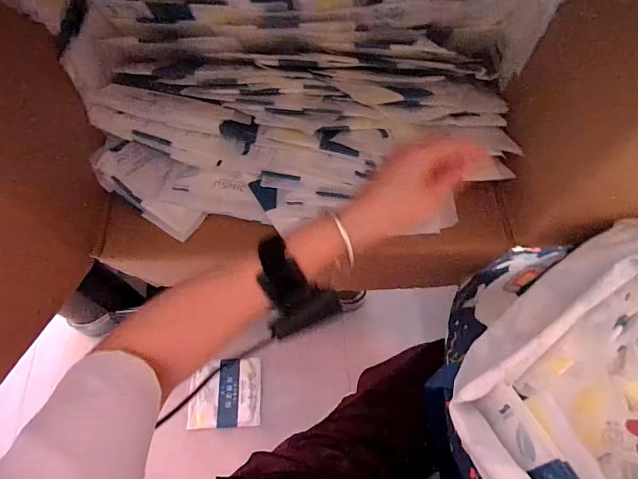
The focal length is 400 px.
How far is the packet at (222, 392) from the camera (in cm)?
95.7
